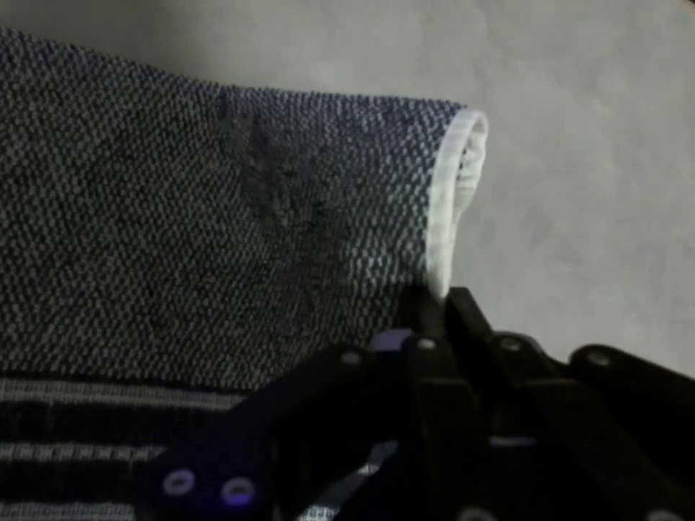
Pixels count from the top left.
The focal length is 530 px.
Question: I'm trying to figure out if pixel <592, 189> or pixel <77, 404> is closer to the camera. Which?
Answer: Should be pixel <77, 404>.

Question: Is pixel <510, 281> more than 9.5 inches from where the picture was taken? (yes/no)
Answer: Yes

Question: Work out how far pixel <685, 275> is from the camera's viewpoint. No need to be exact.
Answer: Close to 16 inches.

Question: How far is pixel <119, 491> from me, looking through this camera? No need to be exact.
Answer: Around 8 inches.

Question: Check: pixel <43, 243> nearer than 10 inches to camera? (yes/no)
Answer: Yes

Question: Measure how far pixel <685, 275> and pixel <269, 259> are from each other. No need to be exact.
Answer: Roughly 14 inches in a straight line.

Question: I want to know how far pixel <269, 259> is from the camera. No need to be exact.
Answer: That's 9 inches.

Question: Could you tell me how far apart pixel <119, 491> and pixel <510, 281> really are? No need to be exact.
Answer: Close to 9 inches.

